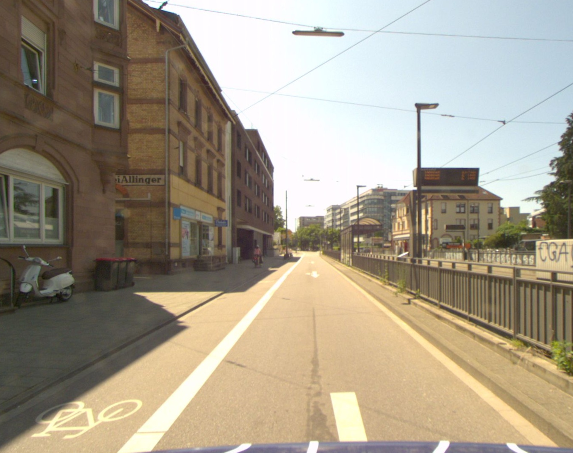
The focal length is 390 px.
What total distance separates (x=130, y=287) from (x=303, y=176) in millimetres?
28416

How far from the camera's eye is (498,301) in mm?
4875

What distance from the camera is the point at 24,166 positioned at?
10.6 meters

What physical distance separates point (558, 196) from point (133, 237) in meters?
41.7

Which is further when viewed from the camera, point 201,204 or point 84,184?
point 201,204

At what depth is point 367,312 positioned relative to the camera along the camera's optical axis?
9.09m

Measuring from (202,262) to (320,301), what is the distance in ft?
47.9

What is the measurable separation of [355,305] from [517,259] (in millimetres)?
19597

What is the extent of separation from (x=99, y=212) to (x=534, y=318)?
523 inches

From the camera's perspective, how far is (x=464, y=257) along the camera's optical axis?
3283 cm

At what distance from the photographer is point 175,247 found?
21044 millimetres

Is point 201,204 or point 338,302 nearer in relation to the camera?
point 338,302

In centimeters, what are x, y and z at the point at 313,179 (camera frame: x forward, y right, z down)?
(4045, 297, -485)

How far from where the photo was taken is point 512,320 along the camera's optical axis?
4.50m

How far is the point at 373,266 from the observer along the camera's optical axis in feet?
49.3

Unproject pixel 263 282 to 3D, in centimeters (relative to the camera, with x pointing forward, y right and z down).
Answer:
(1822, -102, 266)

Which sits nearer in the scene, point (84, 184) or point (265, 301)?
point (265, 301)

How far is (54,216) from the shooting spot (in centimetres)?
1417

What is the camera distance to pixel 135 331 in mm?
7728

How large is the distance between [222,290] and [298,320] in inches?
288

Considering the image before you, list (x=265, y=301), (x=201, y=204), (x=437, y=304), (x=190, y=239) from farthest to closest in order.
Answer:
1. (x=201, y=204)
2. (x=190, y=239)
3. (x=265, y=301)
4. (x=437, y=304)

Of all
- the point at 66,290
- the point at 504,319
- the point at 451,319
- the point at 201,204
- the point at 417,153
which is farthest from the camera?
the point at 201,204

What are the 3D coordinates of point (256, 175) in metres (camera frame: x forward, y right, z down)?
(50.78, -3.65, -6.43)
